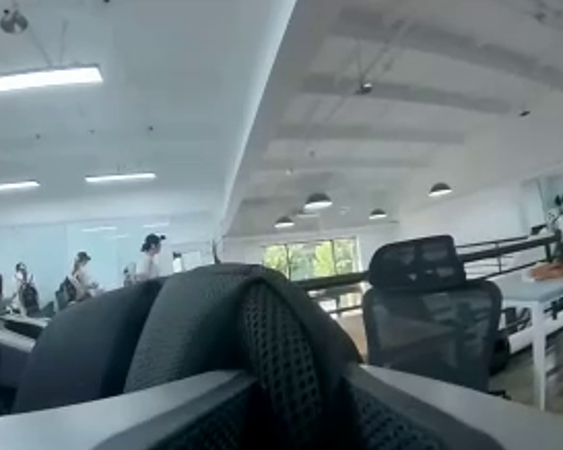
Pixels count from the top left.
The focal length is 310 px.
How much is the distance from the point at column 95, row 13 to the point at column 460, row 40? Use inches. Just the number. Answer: 168.0
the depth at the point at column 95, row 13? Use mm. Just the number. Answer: 2462
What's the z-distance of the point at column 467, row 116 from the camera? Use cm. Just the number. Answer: 564.7
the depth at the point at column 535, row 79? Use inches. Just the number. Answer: 152.1
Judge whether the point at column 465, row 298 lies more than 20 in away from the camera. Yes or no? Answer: Yes
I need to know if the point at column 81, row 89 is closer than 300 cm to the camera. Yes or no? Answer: No
